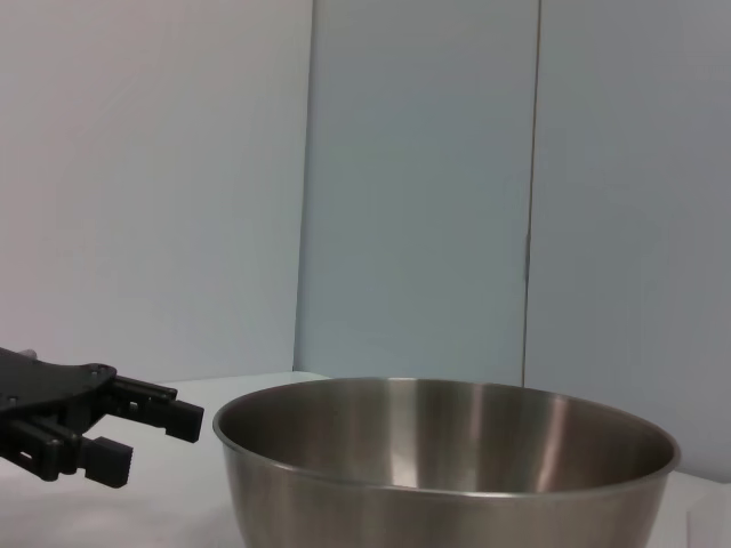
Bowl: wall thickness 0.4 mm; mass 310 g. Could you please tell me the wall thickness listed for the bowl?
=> 0.4 mm
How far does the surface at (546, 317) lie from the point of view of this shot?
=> 0.700 m
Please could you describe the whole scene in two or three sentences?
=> A large, shiny metal bowl stands on a white surface in the foreground. Black gripper fingers reach in from the left side. Plain, pale panels with visible seams form the background.
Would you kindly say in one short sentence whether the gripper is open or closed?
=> The gripper is open.
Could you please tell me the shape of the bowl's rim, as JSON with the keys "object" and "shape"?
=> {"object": "bowl rim", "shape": "round"}
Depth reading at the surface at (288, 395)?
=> 0.417 m
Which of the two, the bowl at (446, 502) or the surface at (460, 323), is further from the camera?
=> the surface at (460, 323)
